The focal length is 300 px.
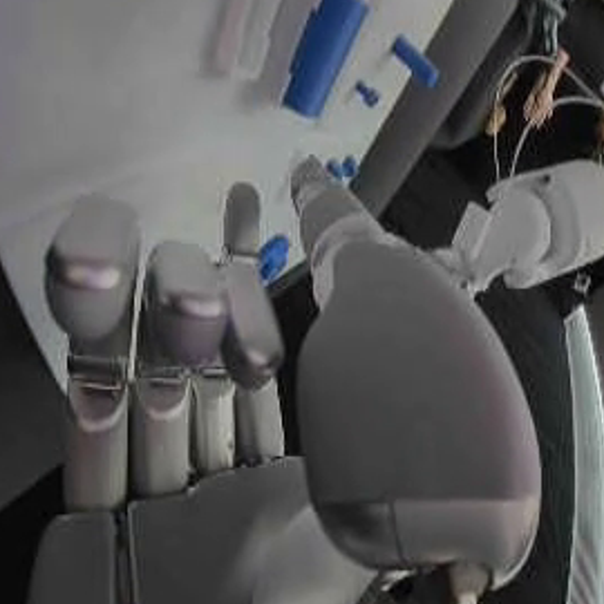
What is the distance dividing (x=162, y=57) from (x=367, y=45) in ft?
0.531

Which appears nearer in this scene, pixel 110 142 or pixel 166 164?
pixel 110 142

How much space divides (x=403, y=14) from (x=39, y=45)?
253 millimetres

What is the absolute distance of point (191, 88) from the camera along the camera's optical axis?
0.124m

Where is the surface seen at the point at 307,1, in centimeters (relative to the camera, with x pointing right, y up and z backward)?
(0.5, 13.0, -13.1)

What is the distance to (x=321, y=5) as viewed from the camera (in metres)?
0.122

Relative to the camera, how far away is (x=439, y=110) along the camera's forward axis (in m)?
0.533

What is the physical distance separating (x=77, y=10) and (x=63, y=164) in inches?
2.09

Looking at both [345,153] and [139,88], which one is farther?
[345,153]

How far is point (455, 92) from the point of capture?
52.8 centimetres

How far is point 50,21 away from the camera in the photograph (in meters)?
0.059

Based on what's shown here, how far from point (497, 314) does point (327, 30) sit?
203.5 cm

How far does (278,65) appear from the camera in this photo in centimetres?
15.2

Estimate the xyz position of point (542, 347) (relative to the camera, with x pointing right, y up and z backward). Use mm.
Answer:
(1823, -291, -1872)

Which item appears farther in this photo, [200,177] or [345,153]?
[345,153]

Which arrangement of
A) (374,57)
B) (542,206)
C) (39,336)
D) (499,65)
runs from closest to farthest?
(39,336) → (374,57) → (542,206) → (499,65)

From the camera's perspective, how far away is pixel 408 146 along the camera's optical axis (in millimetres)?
551

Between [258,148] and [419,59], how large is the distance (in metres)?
0.145

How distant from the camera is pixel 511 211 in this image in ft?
1.059

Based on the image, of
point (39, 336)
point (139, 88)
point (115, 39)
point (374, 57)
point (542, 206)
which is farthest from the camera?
point (542, 206)

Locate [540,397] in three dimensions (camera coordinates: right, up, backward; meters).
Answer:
(1.531, -0.496, -1.566)

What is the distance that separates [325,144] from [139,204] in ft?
0.586

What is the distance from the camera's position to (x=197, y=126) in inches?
5.58
